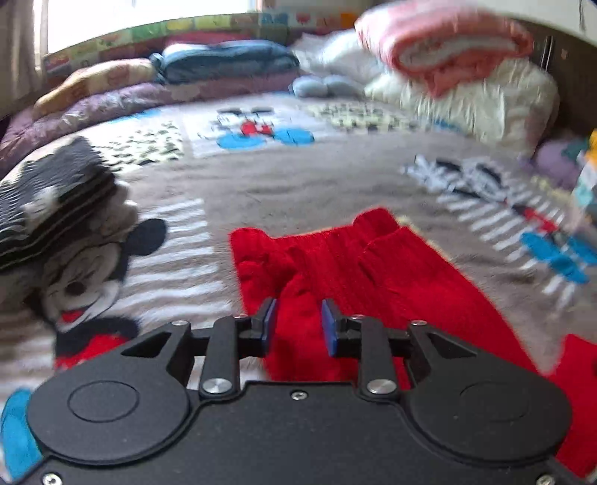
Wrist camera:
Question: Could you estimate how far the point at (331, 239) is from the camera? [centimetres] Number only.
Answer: 24.5

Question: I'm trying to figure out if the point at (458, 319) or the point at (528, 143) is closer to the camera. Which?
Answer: point at (458, 319)

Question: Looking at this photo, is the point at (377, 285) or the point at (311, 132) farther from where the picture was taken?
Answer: point at (311, 132)

